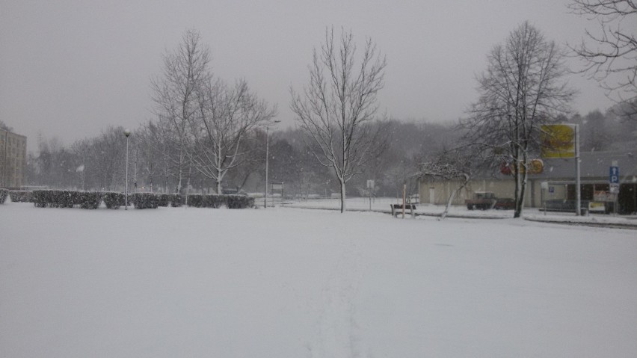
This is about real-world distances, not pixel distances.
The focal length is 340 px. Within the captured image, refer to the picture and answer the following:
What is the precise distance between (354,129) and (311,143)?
29127 mm

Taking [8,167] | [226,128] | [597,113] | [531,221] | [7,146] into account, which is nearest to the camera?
[531,221]

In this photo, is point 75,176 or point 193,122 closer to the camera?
point 193,122

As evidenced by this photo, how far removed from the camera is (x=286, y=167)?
65500 millimetres

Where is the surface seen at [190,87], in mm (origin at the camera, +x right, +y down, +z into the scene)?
(-12087, -8669, 32281)

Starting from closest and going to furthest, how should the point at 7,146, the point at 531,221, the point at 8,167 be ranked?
the point at 531,221 < the point at 7,146 < the point at 8,167

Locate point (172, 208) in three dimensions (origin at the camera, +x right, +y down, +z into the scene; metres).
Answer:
(-9.87, 2.02, 23.12)

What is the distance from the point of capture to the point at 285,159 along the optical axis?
65.8 meters

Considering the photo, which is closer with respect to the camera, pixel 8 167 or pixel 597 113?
pixel 8 167

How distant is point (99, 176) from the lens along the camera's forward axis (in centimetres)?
5609

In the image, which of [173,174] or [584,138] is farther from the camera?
[584,138]

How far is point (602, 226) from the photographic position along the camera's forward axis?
19531 millimetres

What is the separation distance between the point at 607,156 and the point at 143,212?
4594 cm

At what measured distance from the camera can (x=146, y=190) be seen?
196ft

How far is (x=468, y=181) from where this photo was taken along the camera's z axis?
2258cm

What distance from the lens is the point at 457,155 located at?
23.0 meters

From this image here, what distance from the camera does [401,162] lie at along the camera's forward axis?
73250 millimetres

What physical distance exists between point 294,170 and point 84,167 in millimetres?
36418

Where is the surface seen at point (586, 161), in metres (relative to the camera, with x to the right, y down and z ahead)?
(29.67, -1.90, 37.91)

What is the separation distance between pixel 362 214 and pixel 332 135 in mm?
7403

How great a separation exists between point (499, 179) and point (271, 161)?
3805 cm

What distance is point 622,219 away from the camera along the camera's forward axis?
2459 centimetres

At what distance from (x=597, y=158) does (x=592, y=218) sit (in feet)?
63.5
